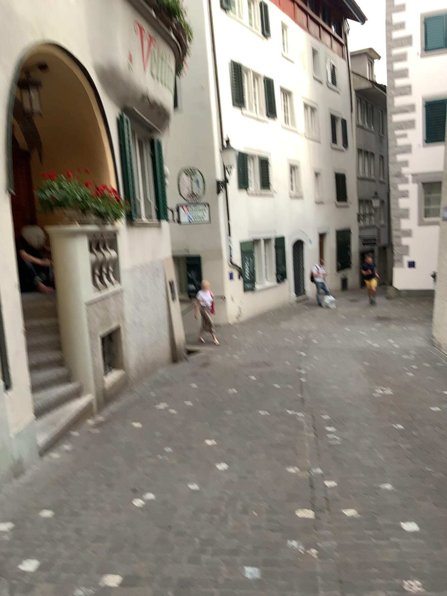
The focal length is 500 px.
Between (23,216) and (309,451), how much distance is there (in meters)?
3.55

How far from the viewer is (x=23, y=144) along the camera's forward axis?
4.77 m

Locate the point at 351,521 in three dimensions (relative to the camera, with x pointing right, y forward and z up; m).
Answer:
(0.82, 3.20, -1.45)

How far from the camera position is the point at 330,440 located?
474 centimetres

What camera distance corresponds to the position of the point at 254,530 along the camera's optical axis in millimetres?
3135

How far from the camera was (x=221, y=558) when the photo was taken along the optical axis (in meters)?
2.81

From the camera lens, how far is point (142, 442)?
16.0 ft

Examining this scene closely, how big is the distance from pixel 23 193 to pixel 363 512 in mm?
4062

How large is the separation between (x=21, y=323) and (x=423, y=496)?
3515 mm

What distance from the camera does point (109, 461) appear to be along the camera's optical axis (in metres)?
4.39

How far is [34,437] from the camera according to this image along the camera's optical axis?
455 cm

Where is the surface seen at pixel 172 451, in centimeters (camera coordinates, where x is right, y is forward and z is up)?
(-48, 460, -144)

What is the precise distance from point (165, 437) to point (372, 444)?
2.00 m

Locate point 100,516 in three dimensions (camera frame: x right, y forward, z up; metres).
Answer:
(-0.83, 3.33, -1.47)

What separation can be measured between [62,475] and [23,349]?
112cm

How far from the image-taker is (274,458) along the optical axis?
14.3 ft

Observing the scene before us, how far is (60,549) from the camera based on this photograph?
2918 mm
